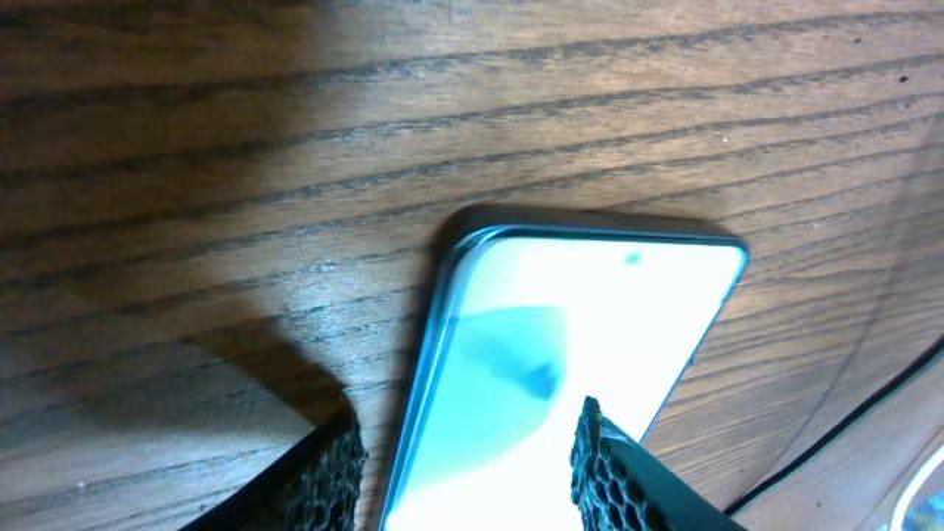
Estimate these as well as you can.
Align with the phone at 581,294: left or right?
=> right
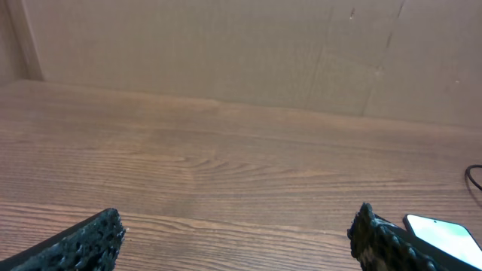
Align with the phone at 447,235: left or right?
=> right
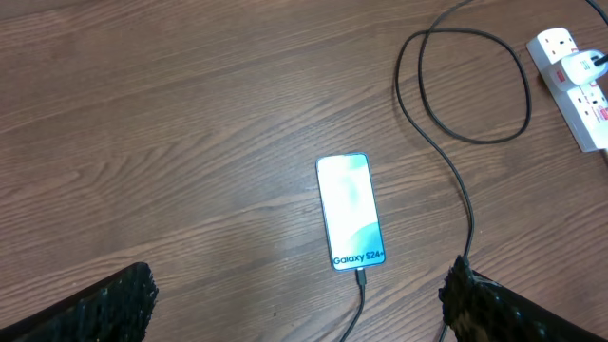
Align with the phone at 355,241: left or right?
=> right
